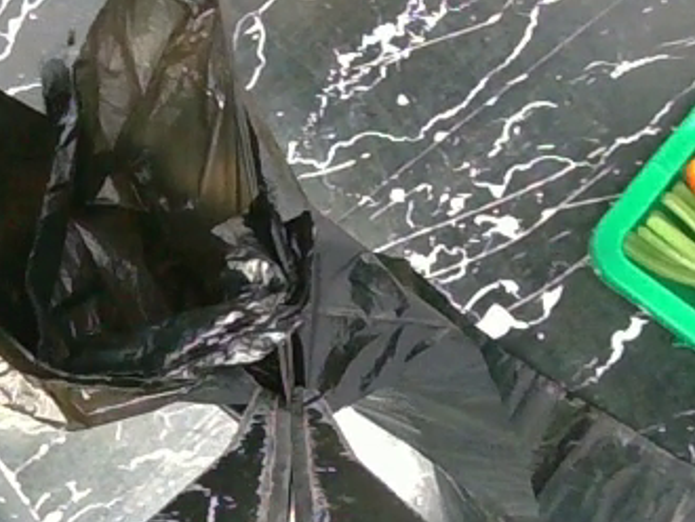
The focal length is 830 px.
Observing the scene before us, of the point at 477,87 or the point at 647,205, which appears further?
the point at 477,87

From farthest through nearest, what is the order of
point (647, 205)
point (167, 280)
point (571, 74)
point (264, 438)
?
point (571, 74)
point (647, 205)
point (167, 280)
point (264, 438)

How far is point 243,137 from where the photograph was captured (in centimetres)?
14.1

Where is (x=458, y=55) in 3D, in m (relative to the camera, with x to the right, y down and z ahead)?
(0.055, -0.104, 0.427)

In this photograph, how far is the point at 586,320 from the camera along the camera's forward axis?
0.405 meters

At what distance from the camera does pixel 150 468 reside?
42.3 cm

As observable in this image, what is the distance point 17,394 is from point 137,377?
0.81 inches

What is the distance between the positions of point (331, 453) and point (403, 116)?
13.20 inches

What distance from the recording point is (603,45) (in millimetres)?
419

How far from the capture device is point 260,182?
14.0cm

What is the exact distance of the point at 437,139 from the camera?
0.424 metres

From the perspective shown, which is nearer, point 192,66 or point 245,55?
point 192,66

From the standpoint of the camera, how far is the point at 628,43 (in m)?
0.418

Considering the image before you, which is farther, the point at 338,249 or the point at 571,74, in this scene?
the point at 571,74

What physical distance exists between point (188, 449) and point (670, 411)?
0.239 m

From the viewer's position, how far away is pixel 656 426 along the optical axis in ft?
1.302

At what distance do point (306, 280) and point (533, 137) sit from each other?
0.303 metres

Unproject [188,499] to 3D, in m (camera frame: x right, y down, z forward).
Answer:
(-0.018, 0.027, 0.092)

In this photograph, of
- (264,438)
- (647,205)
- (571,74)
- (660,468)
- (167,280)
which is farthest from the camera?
(571,74)

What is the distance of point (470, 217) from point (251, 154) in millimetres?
288

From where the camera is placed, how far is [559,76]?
0.420 m

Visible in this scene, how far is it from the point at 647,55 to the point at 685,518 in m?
0.224

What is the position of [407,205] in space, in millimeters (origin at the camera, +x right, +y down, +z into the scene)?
(30, -28, 422)
